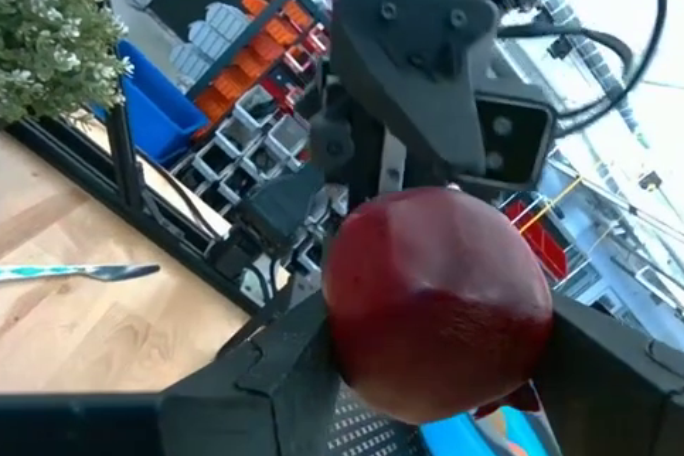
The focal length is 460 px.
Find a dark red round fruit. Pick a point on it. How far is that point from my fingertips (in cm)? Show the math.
Where the fingertips would meet: pixel (430, 299), depth ≈ 10.9 cm
Dark red round fruit: pixel (438, 295), depth ≈ 7.6 cm
Ahead = object depth - fingertip depth = 7.6 - 10.9 = -3.3 cm
Right of the fingertips ≈ -0.2 cm
Down from the fingertips ≈ -0.6 cm
Distance = √(ahead² + right² + down²) = √((-3.3)² + (-0.2)² + (-0.6)²) = 3.4 cm
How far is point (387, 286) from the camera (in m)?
0.079
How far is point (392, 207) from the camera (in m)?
0.088
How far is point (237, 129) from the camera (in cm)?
217.0
